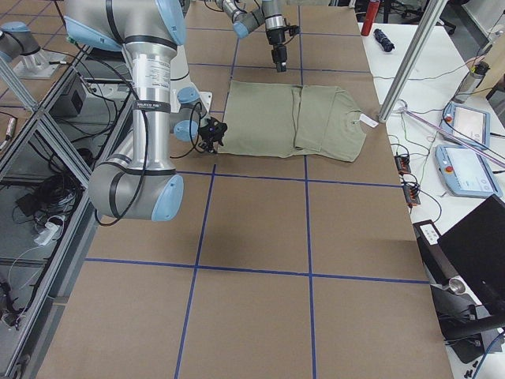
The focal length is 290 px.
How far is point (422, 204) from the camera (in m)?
1.292
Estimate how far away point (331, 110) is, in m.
1.494
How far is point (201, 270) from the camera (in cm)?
101.4
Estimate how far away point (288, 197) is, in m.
1.189
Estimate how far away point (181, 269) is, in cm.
101.4
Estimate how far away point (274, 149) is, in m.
1.334
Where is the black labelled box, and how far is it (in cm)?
(440, 272), 106.5 cm
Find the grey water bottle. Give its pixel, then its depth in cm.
(473, 80), 156.5 cm
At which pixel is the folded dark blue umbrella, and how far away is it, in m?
(380, 37), 2.033 m
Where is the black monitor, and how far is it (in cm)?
(475, 245), 86.4 cm
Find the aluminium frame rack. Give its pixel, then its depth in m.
(61, 143), 1.734 m
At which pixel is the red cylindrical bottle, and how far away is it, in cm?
(372, 12), 198.2 cm
